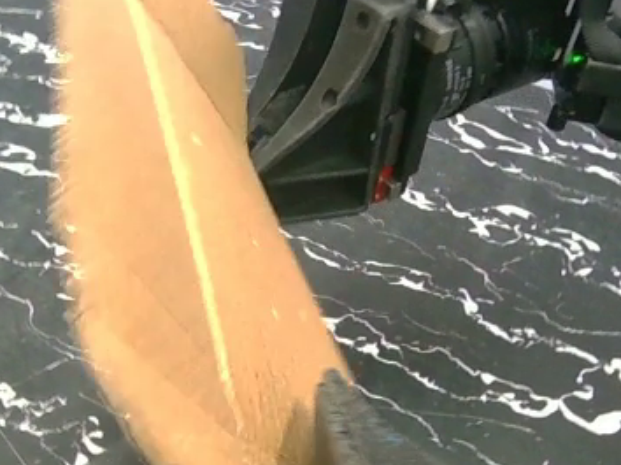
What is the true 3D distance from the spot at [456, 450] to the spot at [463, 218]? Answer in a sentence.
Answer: The distance of the spot at [456, 450] from the spot at [463, 218] is about 199 millimetres.
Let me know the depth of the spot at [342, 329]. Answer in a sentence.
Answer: Looking through the camera, the spot at [342, 329] is about 402 millimetres away.
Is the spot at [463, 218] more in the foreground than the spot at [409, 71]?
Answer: No
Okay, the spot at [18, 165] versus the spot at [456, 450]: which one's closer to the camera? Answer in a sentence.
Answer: Of the spot at [18, 165] and the spot at [456, 450], the camera is closer to the spot at [456, 450].
